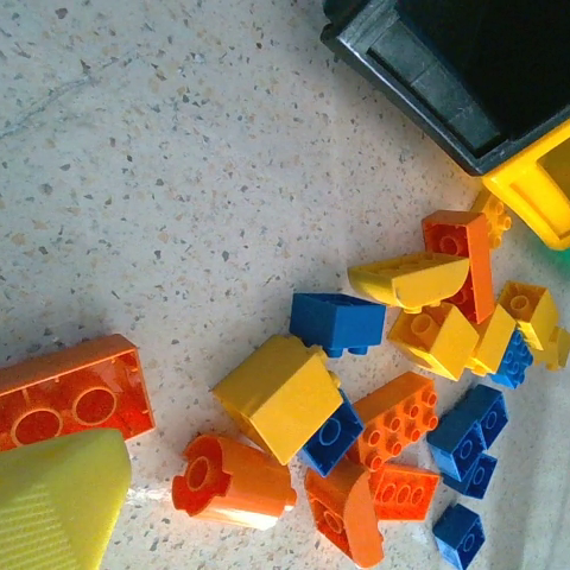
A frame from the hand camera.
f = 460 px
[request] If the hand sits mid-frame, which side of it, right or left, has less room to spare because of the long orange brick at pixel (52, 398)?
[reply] left
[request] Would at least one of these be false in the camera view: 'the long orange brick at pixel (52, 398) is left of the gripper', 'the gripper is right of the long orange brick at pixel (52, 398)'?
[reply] no
